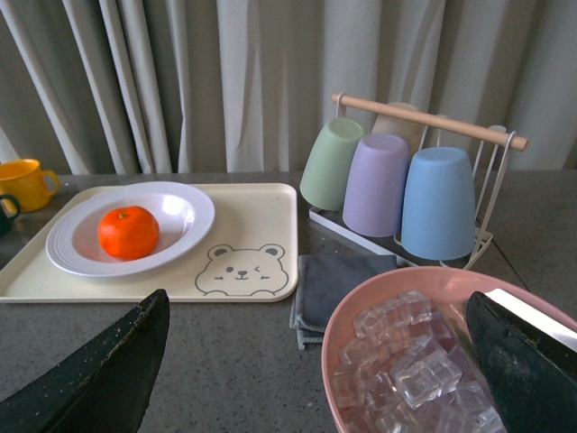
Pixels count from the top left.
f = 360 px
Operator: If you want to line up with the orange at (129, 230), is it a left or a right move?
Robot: left
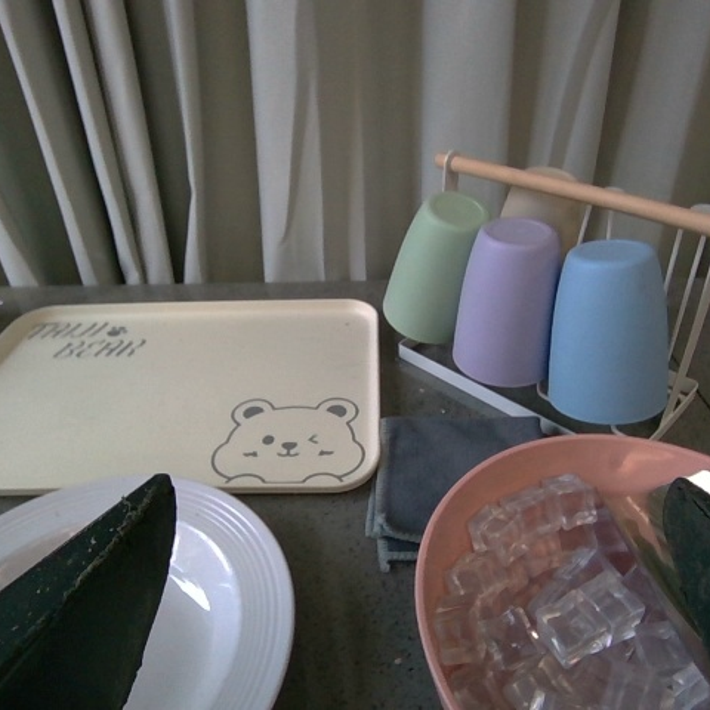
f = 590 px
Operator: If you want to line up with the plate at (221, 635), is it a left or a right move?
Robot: left
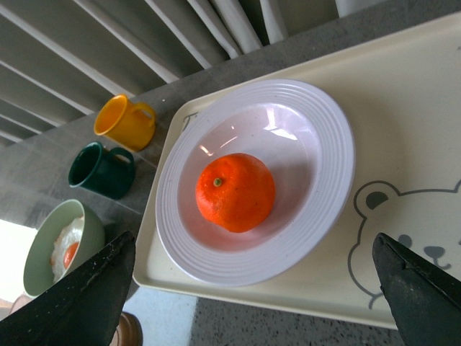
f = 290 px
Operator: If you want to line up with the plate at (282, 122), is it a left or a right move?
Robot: right
